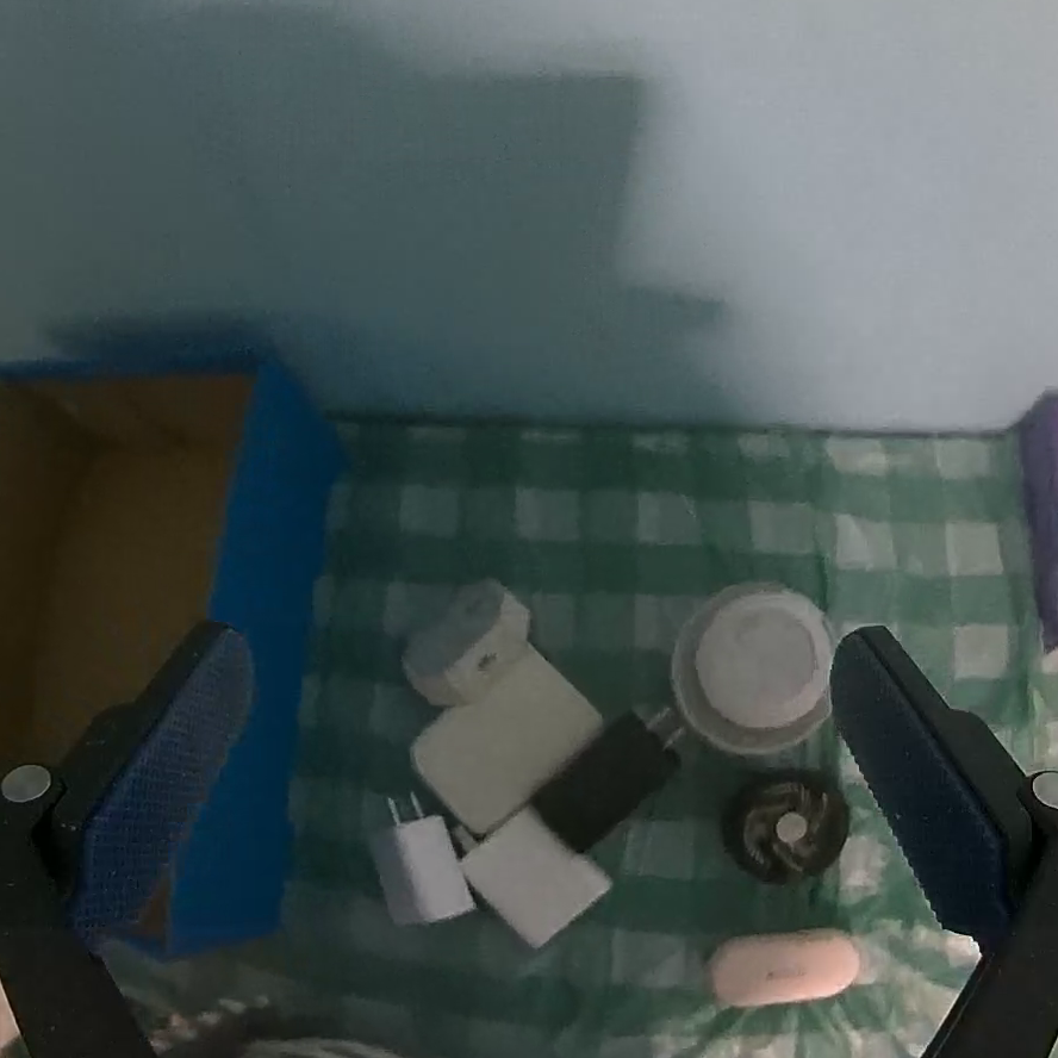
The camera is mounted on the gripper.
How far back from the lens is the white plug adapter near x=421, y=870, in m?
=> approx. 0.301 m
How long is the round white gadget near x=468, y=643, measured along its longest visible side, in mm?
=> approx. 70 mm
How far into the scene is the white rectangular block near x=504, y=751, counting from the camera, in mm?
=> approx. 339 mm
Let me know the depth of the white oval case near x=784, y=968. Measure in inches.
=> approx. 10.7 in
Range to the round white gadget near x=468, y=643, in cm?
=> approx. 34.7 cm
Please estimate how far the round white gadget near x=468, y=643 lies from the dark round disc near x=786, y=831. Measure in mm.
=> approx. 181 mm
